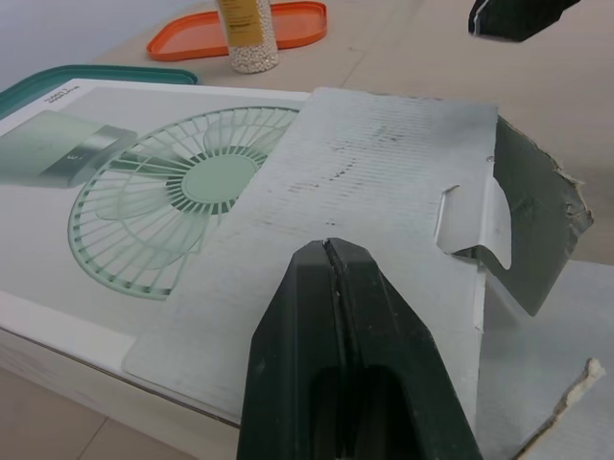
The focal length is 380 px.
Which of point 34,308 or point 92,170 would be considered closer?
point 34,308

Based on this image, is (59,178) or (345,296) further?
(59,178)

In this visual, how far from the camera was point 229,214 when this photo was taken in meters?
0.125

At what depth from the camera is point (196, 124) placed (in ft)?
0.559

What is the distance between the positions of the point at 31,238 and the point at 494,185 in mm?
161

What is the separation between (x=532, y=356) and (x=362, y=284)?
11.6 cm

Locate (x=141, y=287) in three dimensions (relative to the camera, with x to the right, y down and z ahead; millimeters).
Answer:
(-50, 17, 112)

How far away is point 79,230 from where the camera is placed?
13.2 cm

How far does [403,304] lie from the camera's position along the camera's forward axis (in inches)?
2.85

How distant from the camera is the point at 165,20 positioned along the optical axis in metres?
0.610

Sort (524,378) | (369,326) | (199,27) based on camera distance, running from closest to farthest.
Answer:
(369,326) < (524,378) < (199,27)

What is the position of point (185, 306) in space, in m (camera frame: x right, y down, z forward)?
(-0.033, 0.021, 0.103)

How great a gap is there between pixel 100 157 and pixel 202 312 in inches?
3.98

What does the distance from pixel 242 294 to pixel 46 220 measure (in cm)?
8.9

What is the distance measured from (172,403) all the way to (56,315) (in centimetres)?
4.8

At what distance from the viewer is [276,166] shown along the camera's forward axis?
0.139m

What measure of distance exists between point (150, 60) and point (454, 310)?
1.659ft

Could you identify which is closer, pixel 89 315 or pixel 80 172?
pixel 89 315

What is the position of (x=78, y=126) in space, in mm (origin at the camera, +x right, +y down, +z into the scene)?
(-111, -51, 181)

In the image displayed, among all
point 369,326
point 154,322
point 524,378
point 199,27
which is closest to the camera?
point 369,326

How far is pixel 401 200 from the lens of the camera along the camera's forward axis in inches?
4.89

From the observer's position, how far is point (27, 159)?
0.164 m

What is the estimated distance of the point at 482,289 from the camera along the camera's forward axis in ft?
0.325
